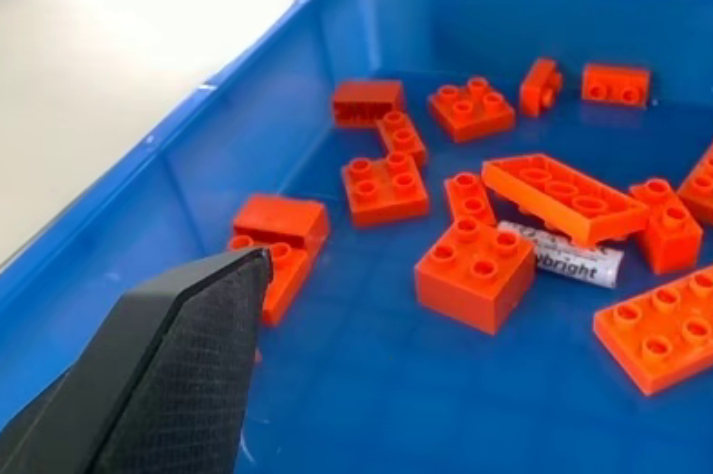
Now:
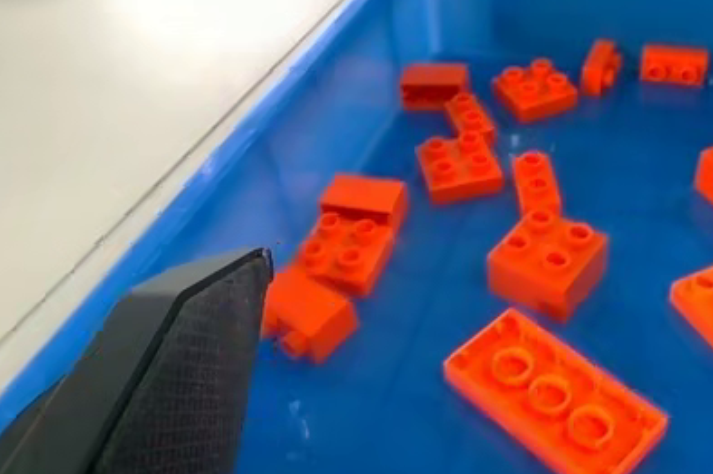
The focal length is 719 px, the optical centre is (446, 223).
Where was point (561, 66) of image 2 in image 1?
[499, 84]
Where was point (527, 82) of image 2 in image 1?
[462, 101]
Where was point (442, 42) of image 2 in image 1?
[382, 59]
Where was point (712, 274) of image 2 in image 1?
[635, 304]
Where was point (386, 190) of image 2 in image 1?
[304, 212]
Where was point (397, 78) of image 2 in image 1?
[329, 95]
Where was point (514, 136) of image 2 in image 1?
[447, 156]
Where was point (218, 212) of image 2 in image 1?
[106, 236]
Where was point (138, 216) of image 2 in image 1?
hidden
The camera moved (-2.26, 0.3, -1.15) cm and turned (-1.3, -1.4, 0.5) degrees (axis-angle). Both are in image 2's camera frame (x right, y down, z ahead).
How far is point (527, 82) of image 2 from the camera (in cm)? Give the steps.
Match in image 1: (462, 101)
Lens distortion: small
Without the rotation = (462, 101) rotated by (1.3, 1.4, -0.5) degrees = (479, 84)
Parallax in x = 479 - 527 = -48 px
Pixels from centre = 479 - 446 = 33 px
Depth = (focal length · move right - pixels from centre · move ahead) / parallax = (719 · (-2.26) - 33 · (-1.15)) / (-48) = (-1624.94 - (-37.95)) / (-48) = -1586.99 / (-48) = 33.1 cm
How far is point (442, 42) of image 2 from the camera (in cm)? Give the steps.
Match in image 1: (382, 59)
Lens distortion: small
Without the rotation = (382, 59) rotated by (1.3, 1.4, -0.5) degrees = (398, 43)
Parallax in x = 398 - 442 = -44 px
Pixels from centre = 398 - 446 = -48 px
Depth = (focal length · move right - pixels from centre · move ahead) / parallax = (719 · (-2.26) - (-48) · (-1.15)) / (-44) = (-1624.94 - 55.2) / (-44) = -1680.14 / (-44) = 38.2 cm
